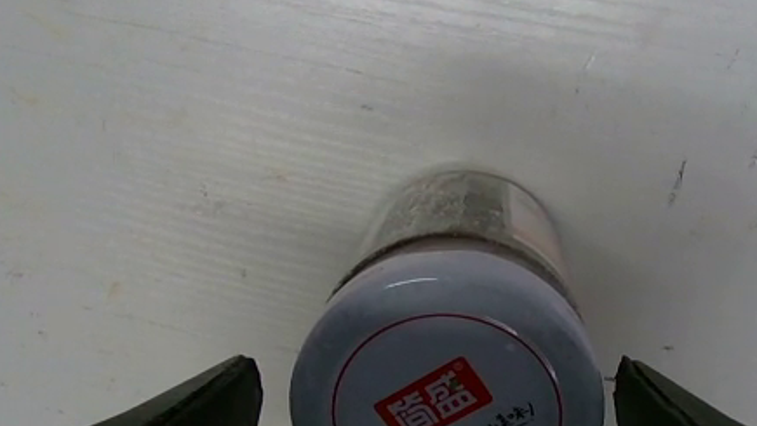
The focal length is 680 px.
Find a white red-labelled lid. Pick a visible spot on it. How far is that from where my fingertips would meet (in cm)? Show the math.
Where the fingertips would meet: at (436, 375), depth ≈ 14.9 cm
White red-labelled lid: at (448, 392), depth ≈ 12.8 cm
Ahead = object depth - fingertip depth = 12.8 - 14.9 = -2.1 cm
Right of the fingertips ≈ 0.3 cm
Down from the fingertips ≈ 0.1 cm
Straight-line distance = √(ahead² + right² + down²) = √((-2.1)² + 0.3² + 0.1²) = 2.1 cm
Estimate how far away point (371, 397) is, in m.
0.13
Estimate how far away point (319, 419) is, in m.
0.13
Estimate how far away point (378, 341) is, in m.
0.12
